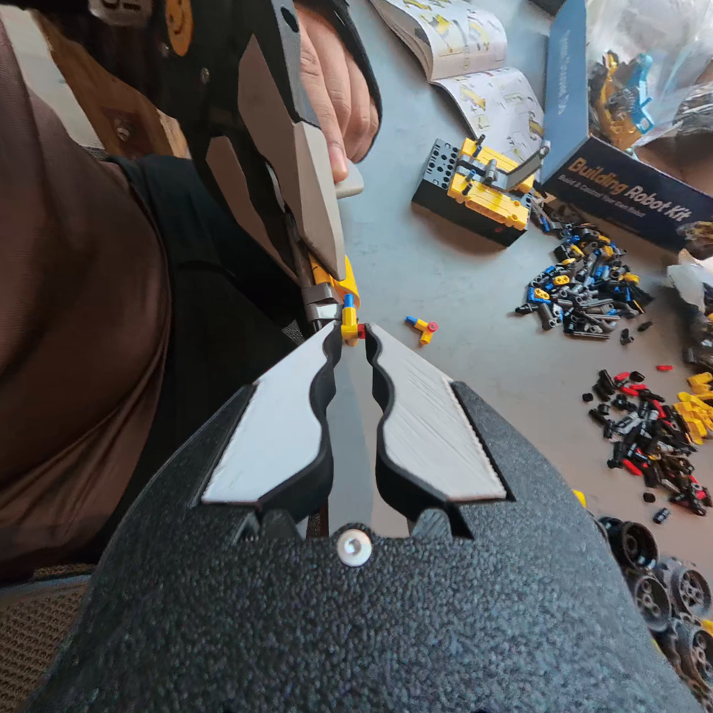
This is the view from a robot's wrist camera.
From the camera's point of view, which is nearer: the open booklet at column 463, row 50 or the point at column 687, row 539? The point at column 687, row 539
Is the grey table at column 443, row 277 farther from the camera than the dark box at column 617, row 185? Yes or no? No
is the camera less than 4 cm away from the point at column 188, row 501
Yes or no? No
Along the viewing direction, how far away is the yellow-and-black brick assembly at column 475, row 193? 25.3 cm
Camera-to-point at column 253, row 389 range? 9.4 cm
